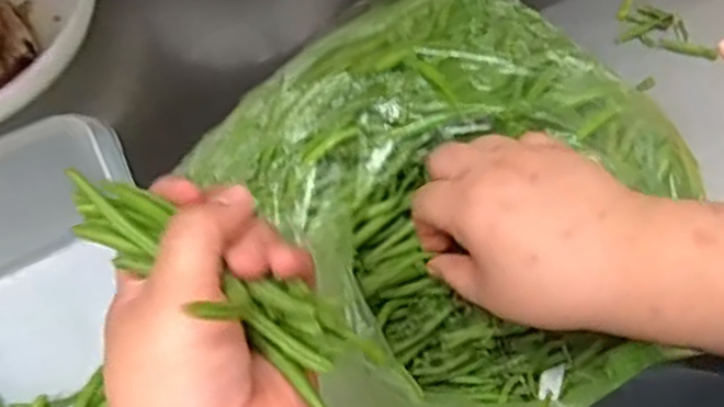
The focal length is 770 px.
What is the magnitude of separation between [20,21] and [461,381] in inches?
16.33

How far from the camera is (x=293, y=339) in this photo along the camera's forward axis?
301mm

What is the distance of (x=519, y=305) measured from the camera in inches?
13.06

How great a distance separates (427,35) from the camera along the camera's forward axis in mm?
439

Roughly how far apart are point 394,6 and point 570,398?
0.831ft

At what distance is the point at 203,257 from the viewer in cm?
28.7

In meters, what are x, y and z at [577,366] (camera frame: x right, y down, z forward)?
(0.122, 0.091, 0.415)

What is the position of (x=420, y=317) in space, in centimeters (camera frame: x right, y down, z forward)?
(3.5, 6.4, 42.7)

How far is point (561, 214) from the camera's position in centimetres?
32.4

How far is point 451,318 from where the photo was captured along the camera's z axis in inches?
16.63

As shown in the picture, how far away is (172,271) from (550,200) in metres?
0.158

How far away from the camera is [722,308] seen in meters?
0.290

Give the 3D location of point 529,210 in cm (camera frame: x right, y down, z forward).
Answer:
(7.4, 0.3, 32.7)

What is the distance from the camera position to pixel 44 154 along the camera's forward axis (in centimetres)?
46.0

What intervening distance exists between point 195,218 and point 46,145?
0.668 feet

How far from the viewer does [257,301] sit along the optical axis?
0.997 feet
